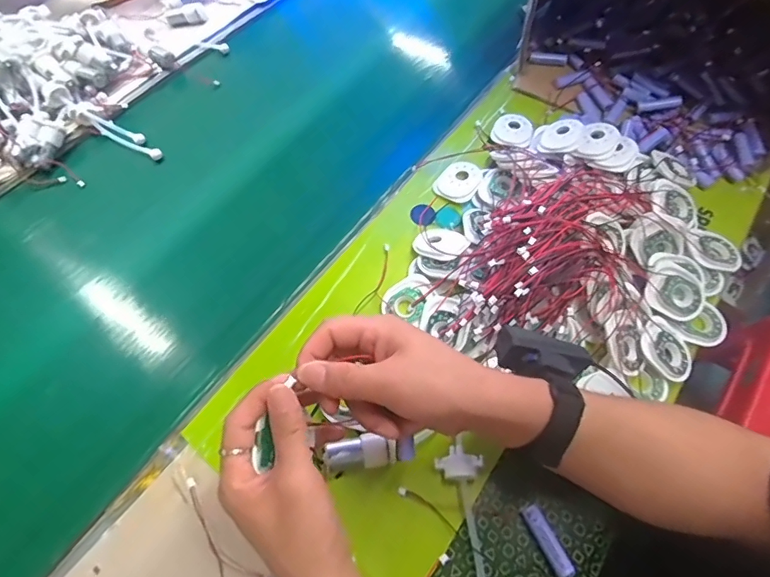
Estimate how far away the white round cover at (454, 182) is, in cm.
55.0
